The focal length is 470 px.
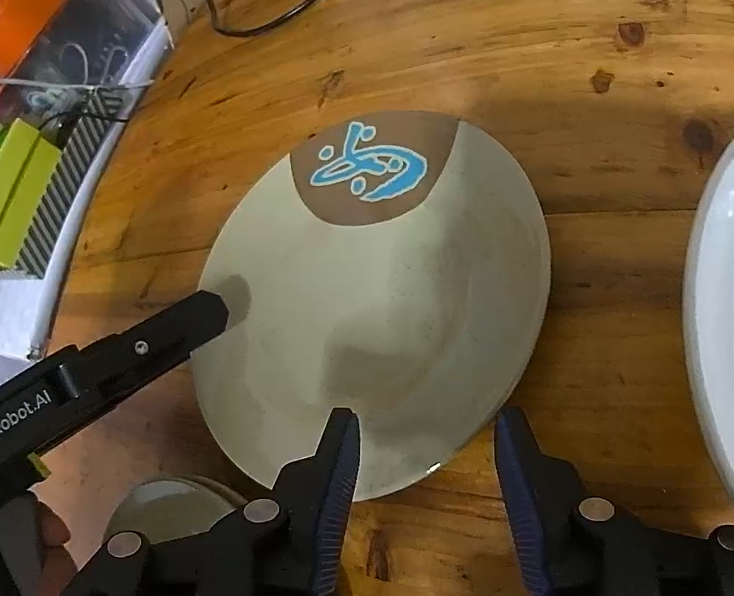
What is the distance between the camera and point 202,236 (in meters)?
0.252

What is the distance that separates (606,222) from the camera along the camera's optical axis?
140 mm

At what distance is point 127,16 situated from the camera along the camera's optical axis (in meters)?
0.499

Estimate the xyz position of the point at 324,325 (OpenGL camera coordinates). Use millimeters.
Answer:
(-16, -10, -175)

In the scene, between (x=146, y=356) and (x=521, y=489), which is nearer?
(x=521, y=489)

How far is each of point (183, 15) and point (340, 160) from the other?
1.343 ft

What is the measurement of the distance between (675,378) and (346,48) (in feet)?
0.803

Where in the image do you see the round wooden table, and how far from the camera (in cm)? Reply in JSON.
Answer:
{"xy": [613, 14], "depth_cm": 16.6}

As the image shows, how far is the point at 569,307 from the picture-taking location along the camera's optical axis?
0.138m

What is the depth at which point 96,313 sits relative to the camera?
0.979ft

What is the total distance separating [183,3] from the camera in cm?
42.1

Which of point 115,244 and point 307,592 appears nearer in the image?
point 307,592

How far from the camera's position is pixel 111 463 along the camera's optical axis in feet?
0.777

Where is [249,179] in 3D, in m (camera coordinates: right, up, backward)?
(-0.066, 0.065, -0.247)

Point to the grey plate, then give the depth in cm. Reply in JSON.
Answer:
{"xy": [378, 302], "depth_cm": 16.7}

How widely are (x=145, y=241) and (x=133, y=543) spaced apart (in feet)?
0.846

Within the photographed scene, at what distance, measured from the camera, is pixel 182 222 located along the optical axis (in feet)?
0.885

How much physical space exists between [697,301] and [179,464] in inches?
8.62

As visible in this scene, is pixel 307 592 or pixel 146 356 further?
pixel 146 356
